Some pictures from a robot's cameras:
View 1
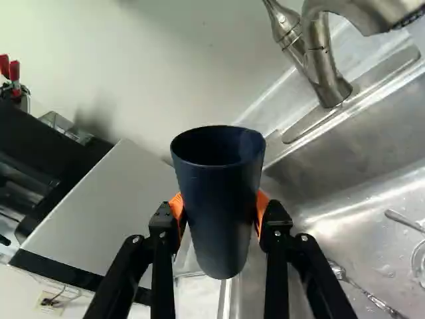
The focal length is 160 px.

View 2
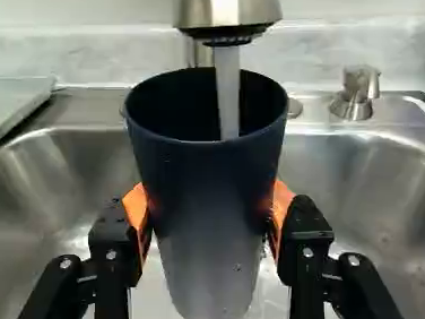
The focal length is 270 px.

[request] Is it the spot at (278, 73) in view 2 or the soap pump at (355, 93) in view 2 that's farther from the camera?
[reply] The spot at (278, 73) in view 2 lies farther out.
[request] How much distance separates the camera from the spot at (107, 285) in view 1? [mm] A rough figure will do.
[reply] It's about 90 mm away.
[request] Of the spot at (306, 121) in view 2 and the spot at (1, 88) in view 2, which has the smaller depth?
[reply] Pretty sure it's the spot at (306, 121) in view 2.
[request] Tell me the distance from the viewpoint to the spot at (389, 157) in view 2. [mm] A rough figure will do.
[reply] The depth is 328 mm.
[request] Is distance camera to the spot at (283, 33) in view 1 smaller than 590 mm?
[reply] Yes.
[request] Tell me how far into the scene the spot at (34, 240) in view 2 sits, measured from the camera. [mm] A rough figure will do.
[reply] I'd say 399 mm.
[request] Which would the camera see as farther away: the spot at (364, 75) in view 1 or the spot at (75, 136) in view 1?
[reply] Probably the spot at (75, 136) in view 1.
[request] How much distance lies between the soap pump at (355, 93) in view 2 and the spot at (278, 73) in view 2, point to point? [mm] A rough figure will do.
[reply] The distance is about 124 mm.
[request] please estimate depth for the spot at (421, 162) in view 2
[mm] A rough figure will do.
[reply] Maybe 307 mm.
